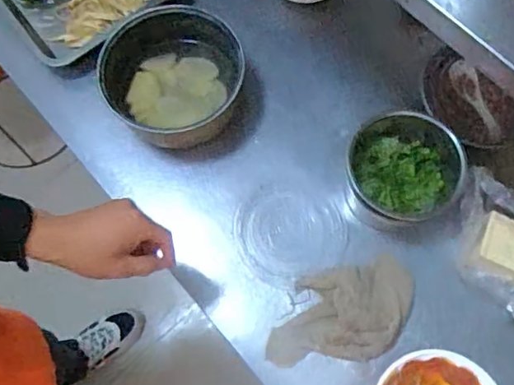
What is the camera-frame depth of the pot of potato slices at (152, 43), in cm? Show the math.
Opposite edges: (96, 71), (246, 71)
Actual size parallel to the image plane: about 23.2 cm
Size in pixels = 246 - 96 = 150 px
Focal length: about 540 px
Distance = focal length * actual size / size in pixels = 540 * 23.2 / 150 = 83.5 cm
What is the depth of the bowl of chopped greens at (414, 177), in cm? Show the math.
Opposite edges: (345, 168), (468, 168)
Actual size parallel to the image plane: about 17.2 cm
Size in pixels = 468 - 345 = 123 px
Distance = focal length * actual size / size in pixels = 540 * 17.2 / 123 = 75.5 cm
